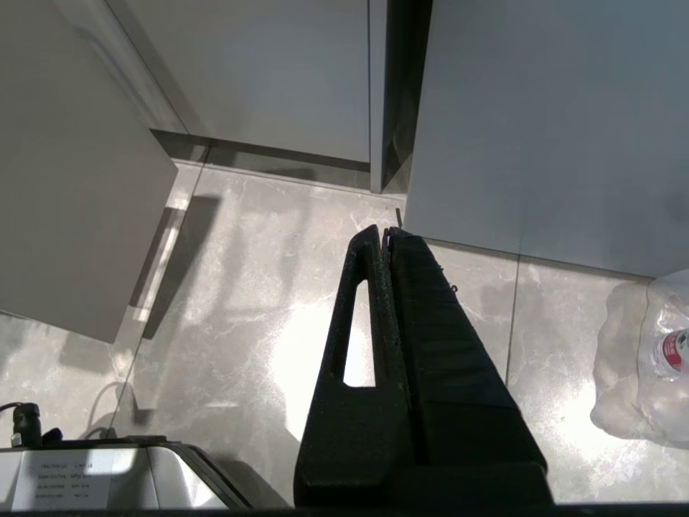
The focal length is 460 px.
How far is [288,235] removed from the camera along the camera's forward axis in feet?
2.255

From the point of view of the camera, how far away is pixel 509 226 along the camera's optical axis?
0.559 meters

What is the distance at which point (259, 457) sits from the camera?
0.595 meters

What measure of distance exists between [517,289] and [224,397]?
42.0 cm

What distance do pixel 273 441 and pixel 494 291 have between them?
1.158 ft

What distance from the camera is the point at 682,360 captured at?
49.5cm

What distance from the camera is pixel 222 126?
2.133ft

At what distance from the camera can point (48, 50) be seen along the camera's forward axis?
0.449 metres

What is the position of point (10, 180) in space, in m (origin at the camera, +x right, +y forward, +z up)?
(-0.313, 0.431, 0.073)

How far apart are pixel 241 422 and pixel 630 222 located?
1.723 ft

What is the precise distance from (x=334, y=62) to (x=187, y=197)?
36.2 centimetres

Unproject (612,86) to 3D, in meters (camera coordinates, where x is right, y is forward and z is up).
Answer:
(0.194, 0.331, 0.125)

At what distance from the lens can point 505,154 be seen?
1.417 ft

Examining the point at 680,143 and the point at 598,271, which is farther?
the point at 598,271

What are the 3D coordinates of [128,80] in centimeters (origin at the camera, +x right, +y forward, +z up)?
(-28.1, 60.0, 23.2)

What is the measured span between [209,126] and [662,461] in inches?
28.10

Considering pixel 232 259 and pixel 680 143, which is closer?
pixel 680 143

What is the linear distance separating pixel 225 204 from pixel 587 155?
0.507 meters

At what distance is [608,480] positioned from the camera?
52.6 centimetres

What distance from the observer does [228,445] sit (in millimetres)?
606
